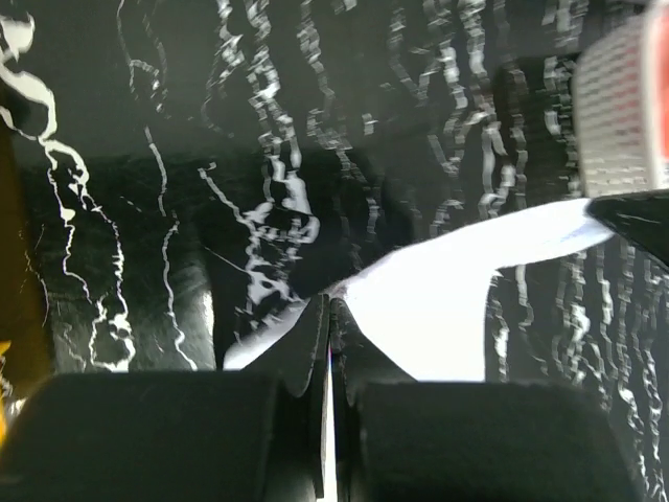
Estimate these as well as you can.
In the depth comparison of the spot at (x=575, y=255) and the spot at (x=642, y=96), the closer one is the spot at (x=642, y=96).
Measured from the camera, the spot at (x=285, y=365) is 0.082 m away.
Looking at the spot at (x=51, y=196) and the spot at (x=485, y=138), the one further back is the spot at (x=485, y=138).
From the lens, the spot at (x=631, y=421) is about 0.508 m away.
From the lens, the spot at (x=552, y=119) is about 0.416 m away.
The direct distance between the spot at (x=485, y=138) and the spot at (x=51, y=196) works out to 0.340 m.
